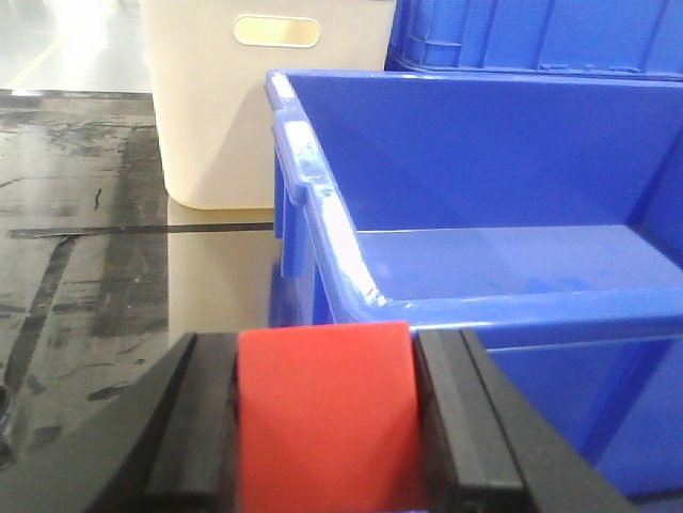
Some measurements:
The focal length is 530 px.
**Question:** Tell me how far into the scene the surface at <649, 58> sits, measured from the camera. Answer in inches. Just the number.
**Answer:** 23.6

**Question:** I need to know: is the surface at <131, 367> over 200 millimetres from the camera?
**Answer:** Yes

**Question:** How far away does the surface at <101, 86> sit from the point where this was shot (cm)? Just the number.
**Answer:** 87.5

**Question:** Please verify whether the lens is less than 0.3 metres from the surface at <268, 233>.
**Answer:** No

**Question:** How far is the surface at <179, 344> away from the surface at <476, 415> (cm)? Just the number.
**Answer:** 5.4

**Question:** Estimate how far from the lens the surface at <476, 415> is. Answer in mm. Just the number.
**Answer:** 79

